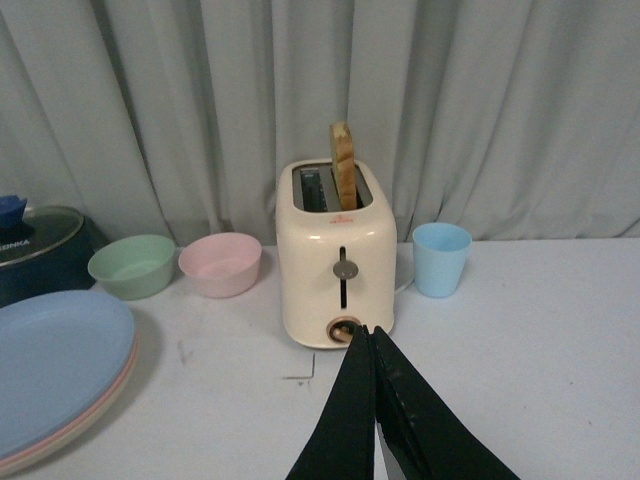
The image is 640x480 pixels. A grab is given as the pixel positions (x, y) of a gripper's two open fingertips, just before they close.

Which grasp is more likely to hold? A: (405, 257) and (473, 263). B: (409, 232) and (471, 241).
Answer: A

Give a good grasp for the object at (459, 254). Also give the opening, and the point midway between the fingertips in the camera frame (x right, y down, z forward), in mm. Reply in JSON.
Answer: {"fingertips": [[405, 249], [473, 259]], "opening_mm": 88, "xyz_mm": [160, 13, 537]}

